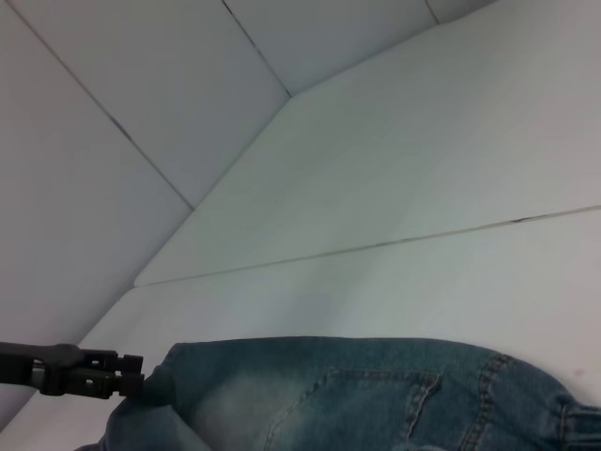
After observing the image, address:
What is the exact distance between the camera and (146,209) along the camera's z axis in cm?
98.9

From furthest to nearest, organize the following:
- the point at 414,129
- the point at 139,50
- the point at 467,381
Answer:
1. the point at 139,50
2. the point at 414,129
3. the point at 467,381

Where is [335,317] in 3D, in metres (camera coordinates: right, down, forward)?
(0.027, 0.083, 0.520)

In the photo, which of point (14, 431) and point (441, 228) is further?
point (14, 431)

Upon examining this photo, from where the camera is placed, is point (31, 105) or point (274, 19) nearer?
point (31, 105)

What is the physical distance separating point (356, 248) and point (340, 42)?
2.041 feet

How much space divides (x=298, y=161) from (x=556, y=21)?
41.2cm

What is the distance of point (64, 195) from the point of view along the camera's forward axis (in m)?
0.90

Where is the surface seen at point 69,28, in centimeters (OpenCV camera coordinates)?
(-37.8, -31.6, 91.7)

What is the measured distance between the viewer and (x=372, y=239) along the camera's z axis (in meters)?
0.58

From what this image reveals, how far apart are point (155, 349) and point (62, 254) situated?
0.936 ft

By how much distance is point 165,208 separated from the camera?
101.4 cm

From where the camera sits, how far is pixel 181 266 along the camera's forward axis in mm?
884

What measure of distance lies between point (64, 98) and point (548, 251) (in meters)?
0.77

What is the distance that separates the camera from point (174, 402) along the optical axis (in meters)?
0.57

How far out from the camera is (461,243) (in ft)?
1.59

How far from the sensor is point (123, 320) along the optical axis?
861 mm

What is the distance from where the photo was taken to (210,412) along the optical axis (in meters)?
0.53

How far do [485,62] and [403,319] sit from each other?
1.447 ft

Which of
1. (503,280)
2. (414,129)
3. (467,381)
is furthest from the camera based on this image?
(414,129)

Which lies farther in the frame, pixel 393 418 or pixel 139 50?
pixel 139 50

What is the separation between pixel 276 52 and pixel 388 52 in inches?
9.40

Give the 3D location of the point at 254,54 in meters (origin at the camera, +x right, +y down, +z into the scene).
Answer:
(-0.104, -0.354, 1.173)
